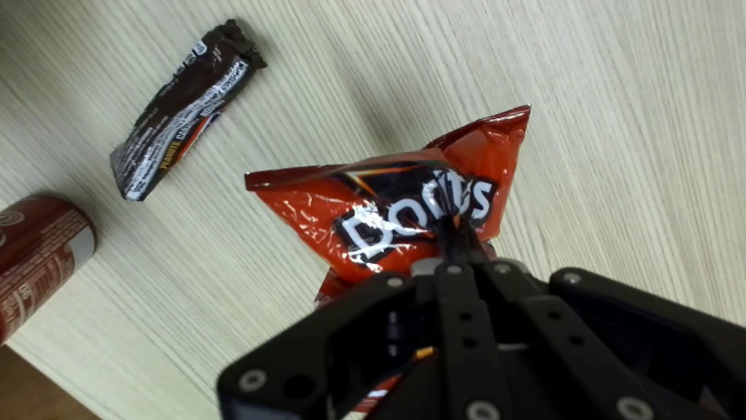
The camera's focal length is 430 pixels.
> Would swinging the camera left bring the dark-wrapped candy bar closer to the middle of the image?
Yes
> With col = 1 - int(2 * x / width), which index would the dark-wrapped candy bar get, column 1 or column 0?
Column 1
